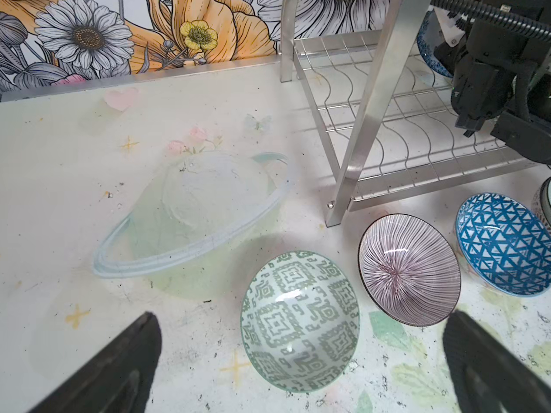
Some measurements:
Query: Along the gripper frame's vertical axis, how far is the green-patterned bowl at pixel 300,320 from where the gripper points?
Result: 20.8 cm down
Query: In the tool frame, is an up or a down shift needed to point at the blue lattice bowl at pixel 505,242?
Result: Down
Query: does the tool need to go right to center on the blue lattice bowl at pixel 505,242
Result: Yes
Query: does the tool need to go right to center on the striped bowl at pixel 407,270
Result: Yes
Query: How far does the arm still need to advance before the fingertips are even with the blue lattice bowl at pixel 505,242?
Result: Approximately 23.5 cm
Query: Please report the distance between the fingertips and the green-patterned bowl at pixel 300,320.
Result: Approximately 26.3 cm
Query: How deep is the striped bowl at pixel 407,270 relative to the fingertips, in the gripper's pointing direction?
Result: Approximately 20.4 cm
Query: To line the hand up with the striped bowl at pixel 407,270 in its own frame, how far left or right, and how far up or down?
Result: 13.0 cm right / 18.2 cm down
